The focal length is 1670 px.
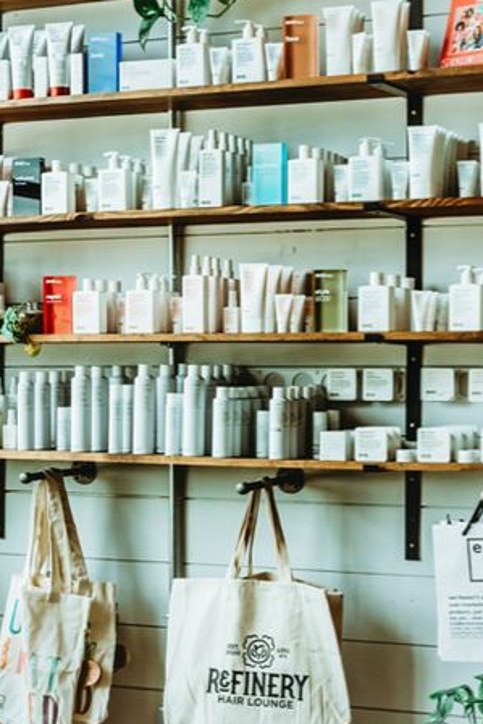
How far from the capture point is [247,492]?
4273mm

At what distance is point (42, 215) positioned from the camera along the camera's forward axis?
4521 mm

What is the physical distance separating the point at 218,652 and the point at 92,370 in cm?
82

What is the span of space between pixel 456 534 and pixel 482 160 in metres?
0.89

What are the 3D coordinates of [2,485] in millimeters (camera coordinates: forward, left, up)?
(4796, 690, -357)

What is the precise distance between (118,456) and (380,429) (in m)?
0.70

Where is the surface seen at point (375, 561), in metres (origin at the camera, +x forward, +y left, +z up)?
(4.36, -0.35, -0.52)

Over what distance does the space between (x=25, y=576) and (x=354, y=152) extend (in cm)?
143

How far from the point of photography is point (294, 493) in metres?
4.45

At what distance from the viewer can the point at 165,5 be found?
4.53 meters

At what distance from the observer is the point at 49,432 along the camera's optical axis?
4.52 meters

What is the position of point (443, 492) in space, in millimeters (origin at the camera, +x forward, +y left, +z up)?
(4282, -518, -334)

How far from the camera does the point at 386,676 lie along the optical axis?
14.2 ft

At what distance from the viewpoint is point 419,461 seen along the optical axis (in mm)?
4044

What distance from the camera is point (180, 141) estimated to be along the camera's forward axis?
4.36m

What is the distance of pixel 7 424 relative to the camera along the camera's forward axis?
4591 mm

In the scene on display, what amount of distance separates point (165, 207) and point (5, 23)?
93 centimetres

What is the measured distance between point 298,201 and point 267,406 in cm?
52
